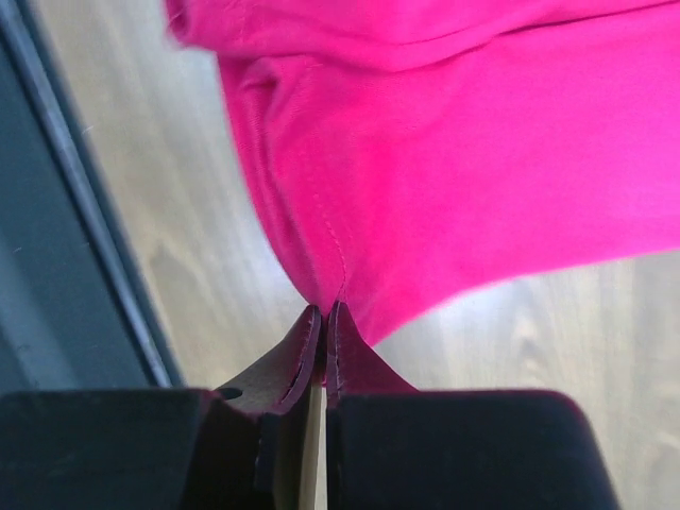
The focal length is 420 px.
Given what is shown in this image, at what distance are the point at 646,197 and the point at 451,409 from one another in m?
0.20

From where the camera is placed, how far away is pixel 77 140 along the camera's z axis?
196mm

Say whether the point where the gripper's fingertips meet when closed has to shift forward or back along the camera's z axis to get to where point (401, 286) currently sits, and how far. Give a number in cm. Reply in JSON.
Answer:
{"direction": "forward", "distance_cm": 5.4}

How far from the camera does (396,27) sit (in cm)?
16.5

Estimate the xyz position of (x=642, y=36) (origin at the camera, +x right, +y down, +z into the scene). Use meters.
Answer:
(0.119, -0.088, 0.165)

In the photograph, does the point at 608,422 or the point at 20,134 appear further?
the point at 608,422

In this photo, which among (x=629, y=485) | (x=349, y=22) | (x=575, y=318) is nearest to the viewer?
(x=349, y=22)

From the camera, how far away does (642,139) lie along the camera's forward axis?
179 millimetres

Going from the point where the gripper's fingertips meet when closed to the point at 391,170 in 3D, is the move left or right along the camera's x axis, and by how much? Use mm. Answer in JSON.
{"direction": "right", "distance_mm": 27}

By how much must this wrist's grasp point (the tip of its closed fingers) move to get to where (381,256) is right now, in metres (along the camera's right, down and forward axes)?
(0.024, -0.020, 0.046)

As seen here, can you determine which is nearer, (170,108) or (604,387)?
(170,108)

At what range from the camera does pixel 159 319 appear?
0.23 metres

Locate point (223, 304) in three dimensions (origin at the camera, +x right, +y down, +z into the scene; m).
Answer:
(-0.062, 0.024, 0.219)

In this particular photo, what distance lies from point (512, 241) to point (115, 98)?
0.638ft

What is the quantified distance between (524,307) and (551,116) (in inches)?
3.61

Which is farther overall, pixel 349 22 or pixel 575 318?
pixel 575 318

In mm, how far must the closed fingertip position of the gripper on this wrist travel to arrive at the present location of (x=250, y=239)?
76

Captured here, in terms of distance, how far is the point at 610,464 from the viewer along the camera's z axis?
0.786 feet

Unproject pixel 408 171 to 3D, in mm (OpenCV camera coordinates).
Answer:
(30, -38, 187)

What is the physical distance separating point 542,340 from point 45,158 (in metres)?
0.26

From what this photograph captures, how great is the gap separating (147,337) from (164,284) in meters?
0.04

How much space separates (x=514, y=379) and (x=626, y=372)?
0.06 metres

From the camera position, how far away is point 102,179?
0.661 ft

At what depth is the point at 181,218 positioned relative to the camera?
205 millimetres

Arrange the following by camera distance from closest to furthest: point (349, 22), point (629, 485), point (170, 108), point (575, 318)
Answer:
point (349, 22) → point (170, 108) → point (575, 318) → point (629, 485)

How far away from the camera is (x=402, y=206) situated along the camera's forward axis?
19.1 cm

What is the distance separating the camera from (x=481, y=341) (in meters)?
0.22
